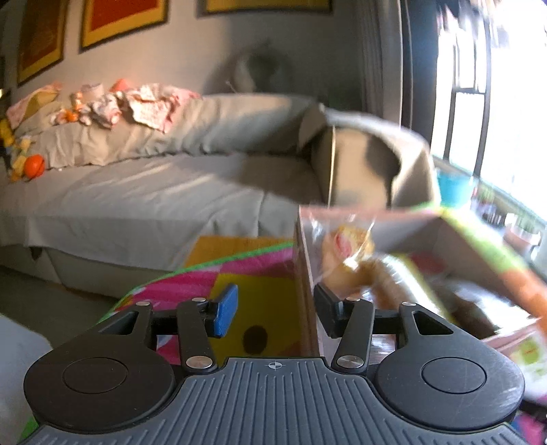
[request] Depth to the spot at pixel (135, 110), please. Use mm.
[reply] Close to 1015 mm.
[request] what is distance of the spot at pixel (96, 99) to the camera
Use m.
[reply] That's 1.021 m.
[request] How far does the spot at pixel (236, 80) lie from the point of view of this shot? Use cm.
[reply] It's roughly 110.5 cm from the lens.
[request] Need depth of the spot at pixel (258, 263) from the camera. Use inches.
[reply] 11.6 in from the camera.
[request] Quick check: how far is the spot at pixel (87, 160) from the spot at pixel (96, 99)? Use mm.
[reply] My estimate is 355 mm.
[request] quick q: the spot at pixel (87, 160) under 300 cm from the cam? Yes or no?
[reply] yes
